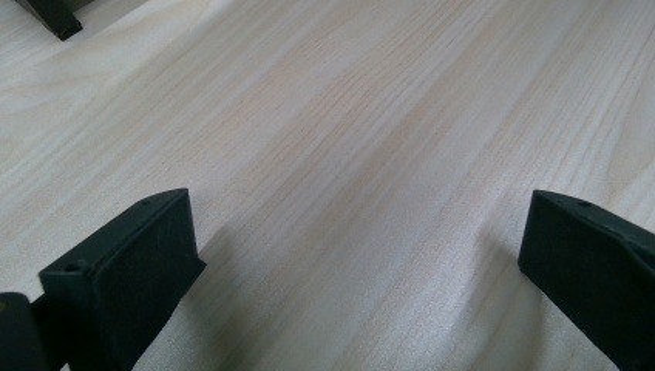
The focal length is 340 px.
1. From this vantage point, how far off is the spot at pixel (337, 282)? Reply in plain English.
The spot at pixel (337, 282) sits about 97 millimetres away.
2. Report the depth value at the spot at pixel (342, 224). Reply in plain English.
It's roughly 104 millimetres from the lens.
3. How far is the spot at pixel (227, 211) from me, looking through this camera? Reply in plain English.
It's about 106 millimetres away.
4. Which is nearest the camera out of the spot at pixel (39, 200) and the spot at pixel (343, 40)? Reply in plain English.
I'd say the spot at pixel (39, 200).
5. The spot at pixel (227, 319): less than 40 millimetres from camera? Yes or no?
No.
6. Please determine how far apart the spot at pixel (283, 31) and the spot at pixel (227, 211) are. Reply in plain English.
Somewhere around 83 millimetres.
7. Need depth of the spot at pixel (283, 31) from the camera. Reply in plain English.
Depth: 142 millimetres.
